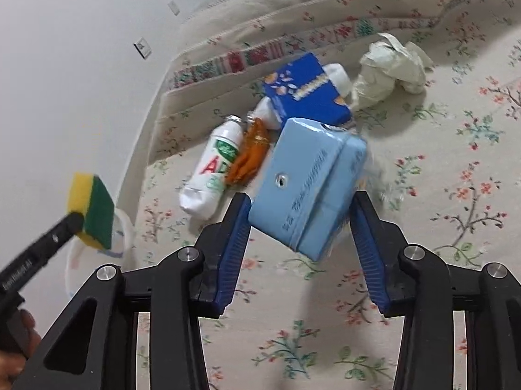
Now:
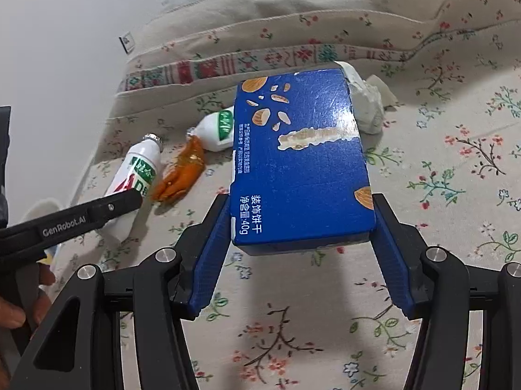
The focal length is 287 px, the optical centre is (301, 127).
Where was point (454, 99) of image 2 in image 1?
[480, 56]
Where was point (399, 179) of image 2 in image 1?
[448, 128]
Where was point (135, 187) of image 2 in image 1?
moved
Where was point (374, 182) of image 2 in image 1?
[427, 134]
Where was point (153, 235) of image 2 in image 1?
hidden
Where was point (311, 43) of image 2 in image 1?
[349, 20]
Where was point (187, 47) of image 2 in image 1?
[234, 38]
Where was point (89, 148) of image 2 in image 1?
[124, 153]
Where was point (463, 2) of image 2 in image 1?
out of view
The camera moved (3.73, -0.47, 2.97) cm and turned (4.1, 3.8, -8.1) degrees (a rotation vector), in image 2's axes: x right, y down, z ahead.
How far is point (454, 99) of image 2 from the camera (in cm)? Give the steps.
Match in image 1: (480, 56)
Lens distortion: too large to triangulate
Depth: about 25.0 cm
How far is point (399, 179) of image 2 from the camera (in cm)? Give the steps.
Match in image 1: (448, 128)
Lens distortion: too large to triangulate
Depth: about 20.6 cm
